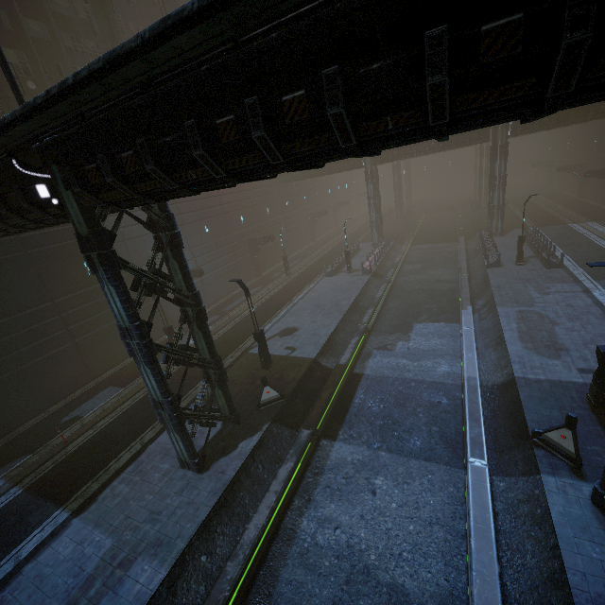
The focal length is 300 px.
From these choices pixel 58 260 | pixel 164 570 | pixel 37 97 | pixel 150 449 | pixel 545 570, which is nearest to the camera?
pixel 37 97

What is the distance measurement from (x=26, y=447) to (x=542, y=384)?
2488 centimetres

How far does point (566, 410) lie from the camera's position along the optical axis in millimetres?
11555

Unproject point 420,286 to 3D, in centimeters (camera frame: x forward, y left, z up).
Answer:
(2817, -1096, 145)

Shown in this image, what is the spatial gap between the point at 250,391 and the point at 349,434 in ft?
18.6

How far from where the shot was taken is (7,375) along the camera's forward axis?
1678cm

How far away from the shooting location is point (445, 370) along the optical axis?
16.7 metres

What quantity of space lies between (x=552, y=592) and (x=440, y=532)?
277 cm

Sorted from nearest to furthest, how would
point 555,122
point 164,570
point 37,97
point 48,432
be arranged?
point 37,97 < point 164,570 < point 48,432 < point 555,122

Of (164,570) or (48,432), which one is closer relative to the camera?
(164,570)

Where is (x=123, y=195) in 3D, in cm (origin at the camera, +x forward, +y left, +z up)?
(741, 439, 263)

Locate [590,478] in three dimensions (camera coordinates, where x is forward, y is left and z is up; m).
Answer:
(9.18, -8.74, -5.35)

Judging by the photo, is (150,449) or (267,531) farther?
(150,449)

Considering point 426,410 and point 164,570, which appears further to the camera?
point 426,410

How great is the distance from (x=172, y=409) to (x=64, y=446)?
356 inches

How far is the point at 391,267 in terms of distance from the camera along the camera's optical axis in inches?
1292

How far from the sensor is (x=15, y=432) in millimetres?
16906

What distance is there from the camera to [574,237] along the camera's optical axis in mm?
29531

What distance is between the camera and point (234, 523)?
423 inches

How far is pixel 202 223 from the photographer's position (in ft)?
98.6

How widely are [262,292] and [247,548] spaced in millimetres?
24185

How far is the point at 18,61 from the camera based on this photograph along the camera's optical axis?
26.0 m

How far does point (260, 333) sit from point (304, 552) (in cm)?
1006
